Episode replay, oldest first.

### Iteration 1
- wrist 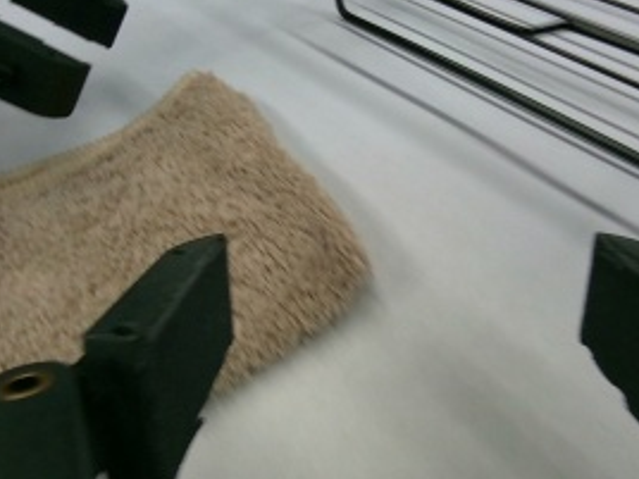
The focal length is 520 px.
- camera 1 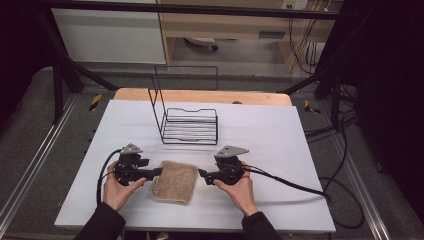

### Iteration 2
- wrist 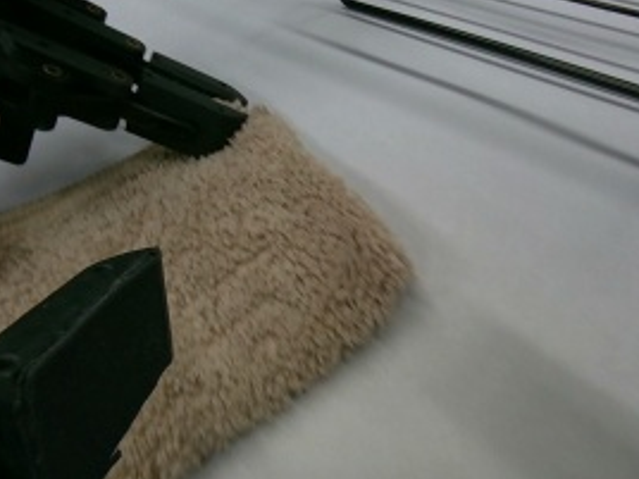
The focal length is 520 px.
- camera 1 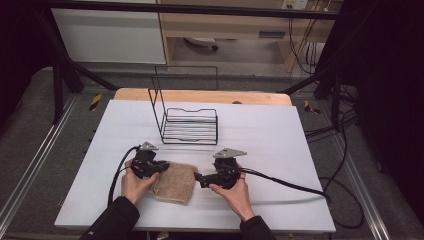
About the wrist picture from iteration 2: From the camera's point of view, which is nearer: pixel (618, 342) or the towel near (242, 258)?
pixel (618, 342)
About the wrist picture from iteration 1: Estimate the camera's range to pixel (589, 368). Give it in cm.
14 centimeters
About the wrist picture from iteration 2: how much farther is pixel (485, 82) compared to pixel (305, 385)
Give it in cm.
5 centimeters
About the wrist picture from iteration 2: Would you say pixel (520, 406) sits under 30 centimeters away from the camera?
yes
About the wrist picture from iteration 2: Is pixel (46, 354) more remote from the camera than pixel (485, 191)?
no
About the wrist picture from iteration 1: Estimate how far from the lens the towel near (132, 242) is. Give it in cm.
19 centimeters
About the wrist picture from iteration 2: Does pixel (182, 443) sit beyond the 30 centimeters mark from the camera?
no
